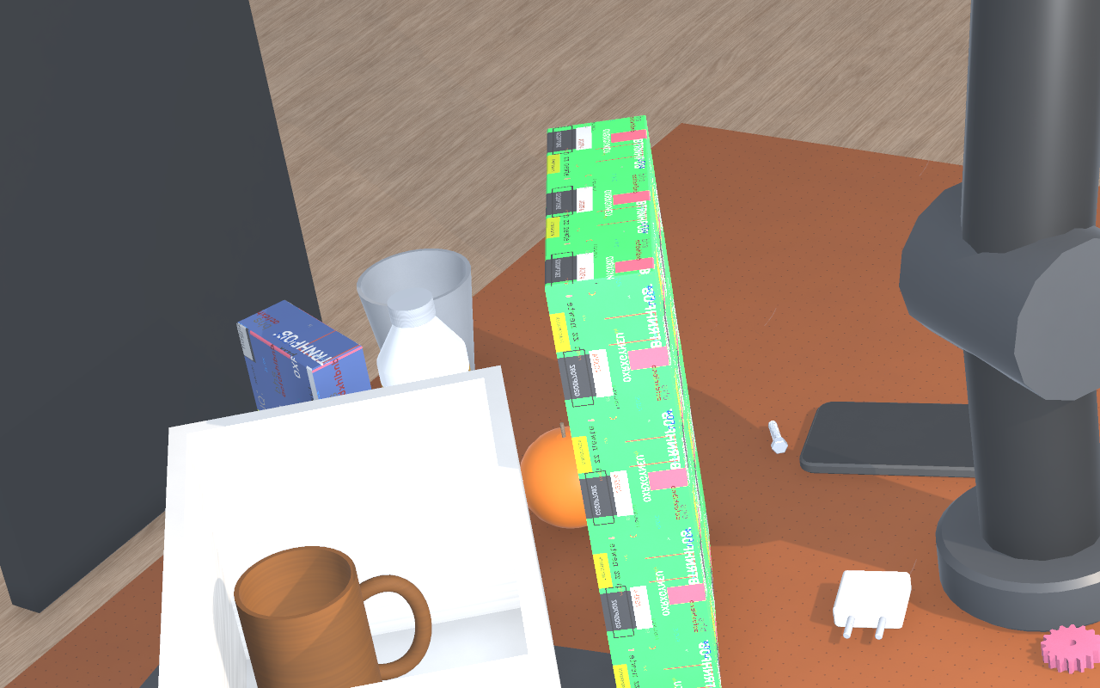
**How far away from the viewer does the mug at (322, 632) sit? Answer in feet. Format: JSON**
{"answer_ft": 5.0}

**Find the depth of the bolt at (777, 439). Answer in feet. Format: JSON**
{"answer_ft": 5.9}

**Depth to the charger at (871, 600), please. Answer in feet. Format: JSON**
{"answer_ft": 5.3}

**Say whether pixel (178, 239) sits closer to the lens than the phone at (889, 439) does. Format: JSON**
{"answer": false}

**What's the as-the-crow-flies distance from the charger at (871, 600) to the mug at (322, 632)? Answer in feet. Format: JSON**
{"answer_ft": 1.1}

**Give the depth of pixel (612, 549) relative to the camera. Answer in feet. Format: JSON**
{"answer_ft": 5.0}

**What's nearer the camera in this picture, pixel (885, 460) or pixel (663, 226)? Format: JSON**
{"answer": "pixel (885, 460)"}

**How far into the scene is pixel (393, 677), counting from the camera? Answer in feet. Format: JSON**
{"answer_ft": 5.3}

